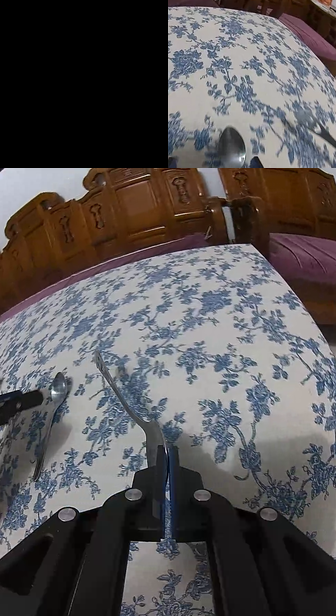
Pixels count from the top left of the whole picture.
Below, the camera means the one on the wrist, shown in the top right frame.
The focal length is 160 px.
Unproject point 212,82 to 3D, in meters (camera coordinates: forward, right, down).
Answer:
(0.207, -0.053, -0.003)

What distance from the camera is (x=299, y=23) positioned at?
109.3 centimetres

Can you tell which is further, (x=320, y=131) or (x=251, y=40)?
(x=251, y=40)

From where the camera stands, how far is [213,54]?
252 mm

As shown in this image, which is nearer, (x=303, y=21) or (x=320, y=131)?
(x=320, y=131)

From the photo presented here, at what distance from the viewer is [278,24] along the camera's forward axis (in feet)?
1.699

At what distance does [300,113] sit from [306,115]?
0.014 m

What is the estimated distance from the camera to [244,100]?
20.3 centimetres

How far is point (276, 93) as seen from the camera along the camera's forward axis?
9.40 inches

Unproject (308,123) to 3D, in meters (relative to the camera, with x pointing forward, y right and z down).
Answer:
(0.220, 0.086, 0.054)

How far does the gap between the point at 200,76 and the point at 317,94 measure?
0.705 feet

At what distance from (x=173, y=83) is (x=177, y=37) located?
0.409ft

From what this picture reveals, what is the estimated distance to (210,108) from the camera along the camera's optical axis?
0.577 ft

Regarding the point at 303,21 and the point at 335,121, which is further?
the point at 303,21

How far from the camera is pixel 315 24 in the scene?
122.4 centimetres

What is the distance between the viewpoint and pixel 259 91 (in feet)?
0.742

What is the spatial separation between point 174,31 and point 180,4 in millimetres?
577
